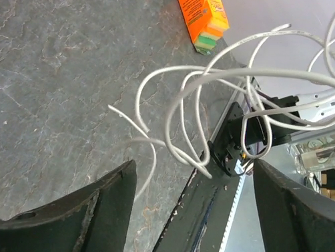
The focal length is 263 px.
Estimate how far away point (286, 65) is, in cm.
75.7
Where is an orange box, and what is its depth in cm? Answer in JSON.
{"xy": [202, 9], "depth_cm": 54.2}
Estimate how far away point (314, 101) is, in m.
0.47
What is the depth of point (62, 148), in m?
0.28
